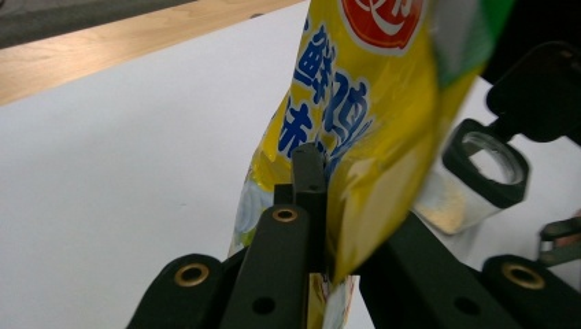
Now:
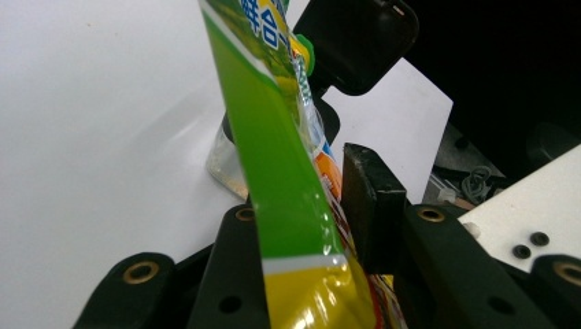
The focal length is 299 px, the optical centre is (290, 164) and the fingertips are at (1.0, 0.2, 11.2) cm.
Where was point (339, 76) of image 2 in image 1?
[527, 126]
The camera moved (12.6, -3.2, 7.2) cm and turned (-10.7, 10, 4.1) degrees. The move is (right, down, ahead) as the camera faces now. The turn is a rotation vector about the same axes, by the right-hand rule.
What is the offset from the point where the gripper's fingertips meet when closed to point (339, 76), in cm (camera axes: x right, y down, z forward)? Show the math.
Match in image 1: (527, 126)
Lens distortion: small
Corrected for the turn = (527, 126) rotated by (10.7, -10, -4.1) degrees = (455, 61)
Shift in x = 455 - 339 = 116 px
Pixels from centre = 455 - 290 = 165 px
Depth = (focal length * move right - pixels from centre * move ahead) / shift = (299 * 12.6 - 165 * 7.2) / 116 = (3767.4 - 1188) / 116 = 2579.4 / 116 = 22.2 cm
Right of the camera = (x - centre x) * depth / focal length = (339 - 290) * 22.2 / 299 = 3.6 cm
Down from the camera = (y - centre y) * depth / focal length = (76 - 164) * 22.2 / 299 = -6.5 cm
From the fingertips = (right, down, depth) - fingertips = (3.6, -6.5, 22.2) - (1.0, 0.2, 11.2) = (2.6, -6.7, 11.0) cm
If I closed now, would that point be between the fingertips? no
